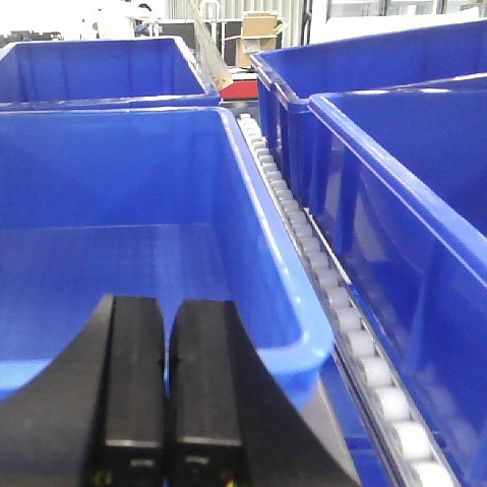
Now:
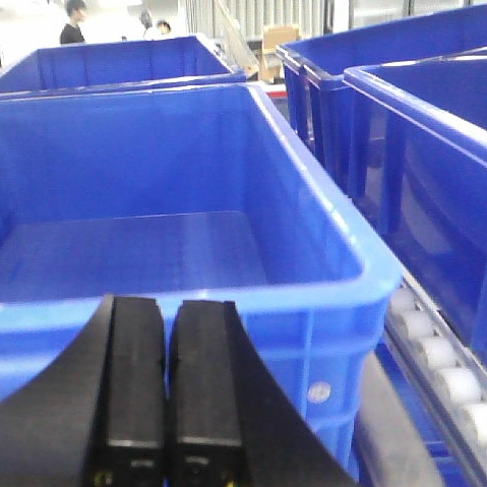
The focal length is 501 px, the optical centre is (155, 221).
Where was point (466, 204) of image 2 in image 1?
[406, 245]
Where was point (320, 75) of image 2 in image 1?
[289, 97]
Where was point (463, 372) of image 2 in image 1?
[396, 392]
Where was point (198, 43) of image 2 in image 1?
[176, 48]
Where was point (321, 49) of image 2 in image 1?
[294, 61]
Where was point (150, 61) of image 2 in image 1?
[129, 64]
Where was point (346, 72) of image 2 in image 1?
[311, 99]
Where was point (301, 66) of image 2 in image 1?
[272, 83]
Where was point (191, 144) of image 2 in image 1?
[165, 162]
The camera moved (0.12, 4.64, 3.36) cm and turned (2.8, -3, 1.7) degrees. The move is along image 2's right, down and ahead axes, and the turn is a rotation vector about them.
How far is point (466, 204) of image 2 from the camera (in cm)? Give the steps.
Same point in image 1: (406, 245)
Lens distortion: small
With the camera's turn undone = (406, 245) rotated by (-2.8, 3, -1.7) degrees = (442, 263)
Shift in y = 263 - 204 = 59 px
Pixels from centre = 263 - 221 = 42 px
Depth = (focal length * move down - pixels from centre * move ahead) / shift = (501 * 4.64 - 42 * 3.36) / 59 = (2324.64 - 141.12) / 59 = 2183.52 / 59 = 37.0 cm
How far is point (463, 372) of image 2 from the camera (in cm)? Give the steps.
Same point in image 1: (396, 392)
Lens distortion: small
With the camera's turn undone = (396, 392) rotated by (-2.8, 3, -1.7) degrees = (440, 417)
Shift in y = 417 - 372 = 45 px
Pixels from centre = 417 - 221 = 196 px
Depth = (focal length * move down - pixels from centre * move ahead) / shift = (501 * 4.64 - 196 * 3.36) / 45 = (2324.64 - 658.56) / 45 = 1666.08 / 45 = 37.0 cm
